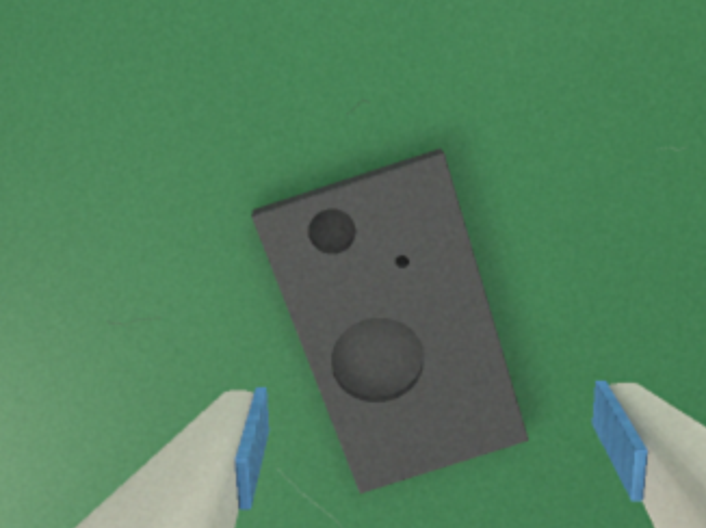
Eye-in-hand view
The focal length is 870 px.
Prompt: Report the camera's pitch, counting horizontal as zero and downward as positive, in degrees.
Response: 71

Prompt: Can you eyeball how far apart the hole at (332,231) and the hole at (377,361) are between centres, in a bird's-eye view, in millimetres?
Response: 48

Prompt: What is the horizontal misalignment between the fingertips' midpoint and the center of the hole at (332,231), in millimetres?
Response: 17

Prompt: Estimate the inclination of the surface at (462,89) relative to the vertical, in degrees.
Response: 90

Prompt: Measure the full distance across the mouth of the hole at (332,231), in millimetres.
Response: 15

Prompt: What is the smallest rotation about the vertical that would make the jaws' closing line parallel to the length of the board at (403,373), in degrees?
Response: 73

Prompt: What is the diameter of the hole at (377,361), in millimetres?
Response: 32

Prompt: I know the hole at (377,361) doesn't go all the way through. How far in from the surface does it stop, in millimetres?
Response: 4

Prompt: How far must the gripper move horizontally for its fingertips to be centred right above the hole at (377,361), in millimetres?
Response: 47

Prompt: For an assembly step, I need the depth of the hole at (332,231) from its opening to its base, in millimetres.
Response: 7

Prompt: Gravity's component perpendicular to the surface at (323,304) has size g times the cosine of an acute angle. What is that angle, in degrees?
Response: 0

